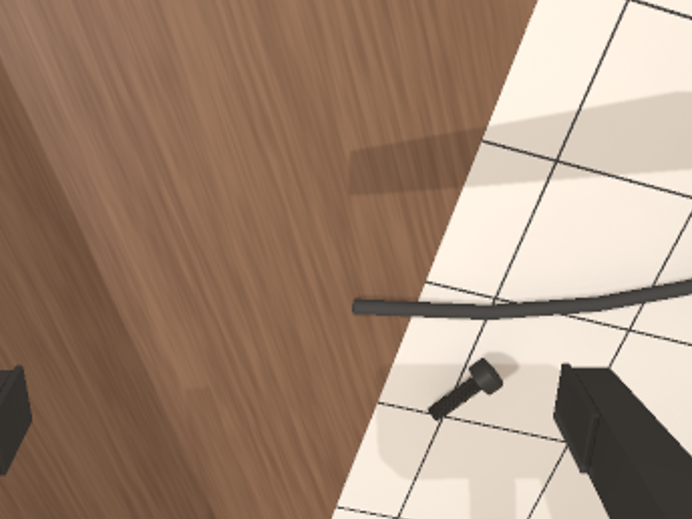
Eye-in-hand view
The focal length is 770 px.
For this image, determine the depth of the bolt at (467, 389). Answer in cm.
26.0 centimetres.
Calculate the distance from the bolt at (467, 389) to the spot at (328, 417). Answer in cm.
4.9 centimetres.
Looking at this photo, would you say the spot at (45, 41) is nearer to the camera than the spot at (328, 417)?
Yep.
